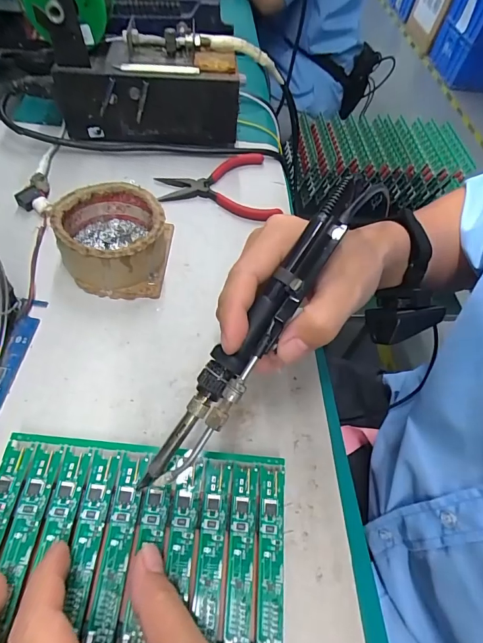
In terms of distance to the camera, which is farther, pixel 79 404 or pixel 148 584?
pixel 79 404

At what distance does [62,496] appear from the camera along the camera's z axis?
0.722 ft

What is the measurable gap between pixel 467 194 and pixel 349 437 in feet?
0.947

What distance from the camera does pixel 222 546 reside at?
21.8 cm

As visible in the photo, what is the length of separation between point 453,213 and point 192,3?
374mm

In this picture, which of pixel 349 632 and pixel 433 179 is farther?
pixel 433 179

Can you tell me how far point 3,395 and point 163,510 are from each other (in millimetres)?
133

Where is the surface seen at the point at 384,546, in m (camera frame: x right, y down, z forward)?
(0.135, 0.212, 0.368)

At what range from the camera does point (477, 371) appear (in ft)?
0.928

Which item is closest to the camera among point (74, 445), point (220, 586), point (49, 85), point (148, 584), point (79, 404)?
point (148, 584)

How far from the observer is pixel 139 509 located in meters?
0.222

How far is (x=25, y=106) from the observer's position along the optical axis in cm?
41.9

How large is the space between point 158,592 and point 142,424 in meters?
0.103

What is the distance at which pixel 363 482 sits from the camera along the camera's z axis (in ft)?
1.441

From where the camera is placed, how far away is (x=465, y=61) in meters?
2.239

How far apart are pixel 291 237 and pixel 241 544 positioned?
0.583 feet

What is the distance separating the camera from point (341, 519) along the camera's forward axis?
24.4cm

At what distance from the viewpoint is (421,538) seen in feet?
1.046

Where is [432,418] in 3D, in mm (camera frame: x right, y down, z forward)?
(157, 80, 320)

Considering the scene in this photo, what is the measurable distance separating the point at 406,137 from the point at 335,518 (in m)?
0.777

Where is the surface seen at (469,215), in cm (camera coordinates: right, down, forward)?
(20.5, -9.6, 35.1)

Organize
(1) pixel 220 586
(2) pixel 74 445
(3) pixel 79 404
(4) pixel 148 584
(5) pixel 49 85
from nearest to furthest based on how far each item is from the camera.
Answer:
1. (4) pixel 148 584
2. (1) pixel 220 586
3. (2) pixel 74 445
4. (3) pixel 79 404
5. (5) pixel 49 85
